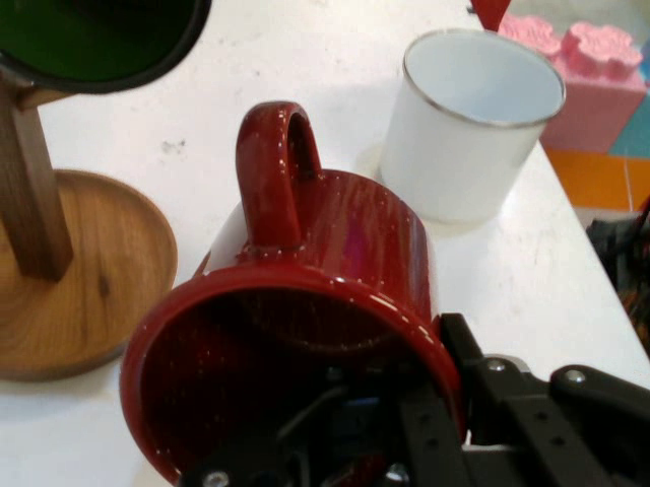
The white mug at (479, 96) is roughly 96 mm across.
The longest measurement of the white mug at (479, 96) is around 137 mm.
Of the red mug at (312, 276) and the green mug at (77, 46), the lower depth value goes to the red mug.
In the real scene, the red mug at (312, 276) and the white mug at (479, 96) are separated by 368 mm, point to point.
